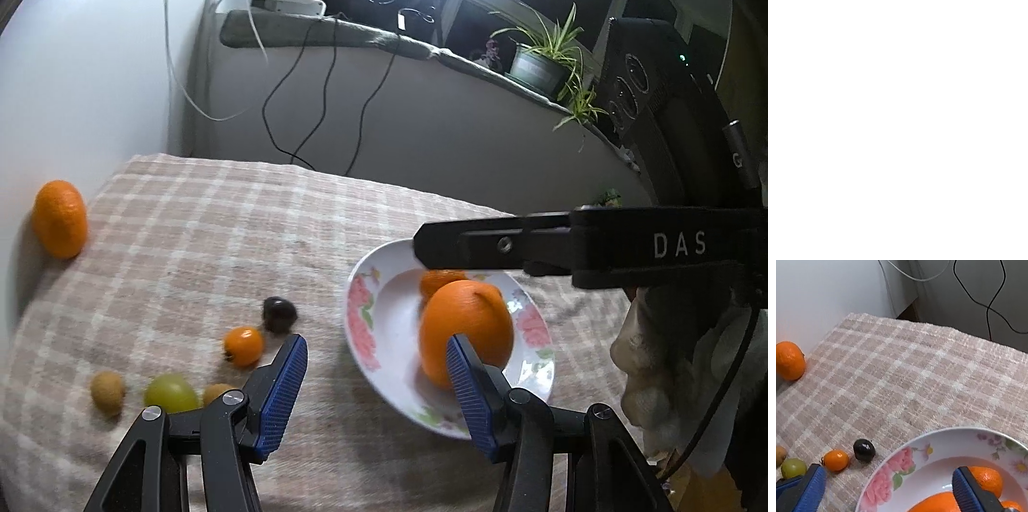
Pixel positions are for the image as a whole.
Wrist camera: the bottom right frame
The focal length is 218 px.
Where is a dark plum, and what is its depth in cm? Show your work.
Position in the image: (864, 449)
Edge pixels: (861, 438), (868, 463)
Apparent size = sqrt((868 - 861)**2 + (463 - 438)**2) = 26 px
Physical size ~ 2.9 cm
Distance = focal length * physical size / apparent size = 218 * 2.9 / 26 = 24.3 cm
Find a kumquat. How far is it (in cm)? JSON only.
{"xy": [836, 460], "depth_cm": 23.7}
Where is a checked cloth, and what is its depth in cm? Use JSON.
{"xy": [956, 387], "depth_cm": 25.3}
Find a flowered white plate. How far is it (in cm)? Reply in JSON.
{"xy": [882, 482], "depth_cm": 19.3}
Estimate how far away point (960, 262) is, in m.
0.408
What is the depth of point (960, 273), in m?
0.436
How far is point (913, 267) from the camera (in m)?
0.530
